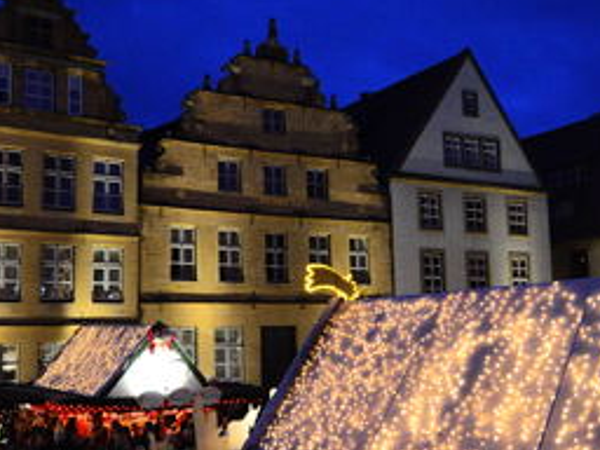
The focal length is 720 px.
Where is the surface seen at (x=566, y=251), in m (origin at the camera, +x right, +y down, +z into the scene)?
(13.29, 1.43, 35.80)

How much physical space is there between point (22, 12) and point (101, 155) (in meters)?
5.04

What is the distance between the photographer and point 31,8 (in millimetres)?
24081

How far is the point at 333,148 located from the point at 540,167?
617 inches

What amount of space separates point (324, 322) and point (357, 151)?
20758mm

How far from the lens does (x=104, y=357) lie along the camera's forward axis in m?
17.0

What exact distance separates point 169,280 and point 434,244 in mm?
11235

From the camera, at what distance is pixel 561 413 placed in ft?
18.8

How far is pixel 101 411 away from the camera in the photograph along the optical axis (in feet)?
50.4

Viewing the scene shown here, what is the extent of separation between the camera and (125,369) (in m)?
15.7

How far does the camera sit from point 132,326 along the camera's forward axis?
56.4ft

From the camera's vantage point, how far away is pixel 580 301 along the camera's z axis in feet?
21.4

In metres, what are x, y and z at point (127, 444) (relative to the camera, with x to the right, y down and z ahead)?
(-3.82, 4.88, 15.51)

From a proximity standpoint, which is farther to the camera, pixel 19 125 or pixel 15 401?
pixel 19 125

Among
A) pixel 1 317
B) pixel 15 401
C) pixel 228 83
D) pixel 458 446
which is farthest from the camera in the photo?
pixel 228 83

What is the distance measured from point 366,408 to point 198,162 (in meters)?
19.6

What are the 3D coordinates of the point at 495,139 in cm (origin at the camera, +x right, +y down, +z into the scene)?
(862, -366, 3205)

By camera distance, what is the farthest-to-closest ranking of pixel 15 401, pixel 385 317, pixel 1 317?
pixel 1 317 > pixel 15 401 > pixel 385 317

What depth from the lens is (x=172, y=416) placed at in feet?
56.8

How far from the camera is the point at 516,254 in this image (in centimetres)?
3141

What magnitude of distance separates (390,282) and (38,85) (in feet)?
48.0

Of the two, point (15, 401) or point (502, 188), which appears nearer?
point (15, 401)
